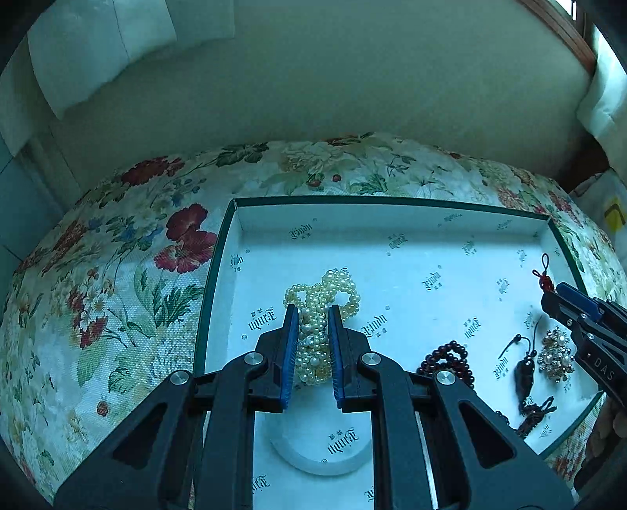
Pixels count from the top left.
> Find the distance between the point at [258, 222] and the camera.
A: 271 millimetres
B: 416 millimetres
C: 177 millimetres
C
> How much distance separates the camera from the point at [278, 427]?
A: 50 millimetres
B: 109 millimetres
B
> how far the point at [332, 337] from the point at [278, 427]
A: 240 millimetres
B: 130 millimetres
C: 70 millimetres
C
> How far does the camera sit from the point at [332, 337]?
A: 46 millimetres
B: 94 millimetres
B
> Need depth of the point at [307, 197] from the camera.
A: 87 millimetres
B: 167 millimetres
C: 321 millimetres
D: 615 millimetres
B
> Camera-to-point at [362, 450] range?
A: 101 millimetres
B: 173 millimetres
A
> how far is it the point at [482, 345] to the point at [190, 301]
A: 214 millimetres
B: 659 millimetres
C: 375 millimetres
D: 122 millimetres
A
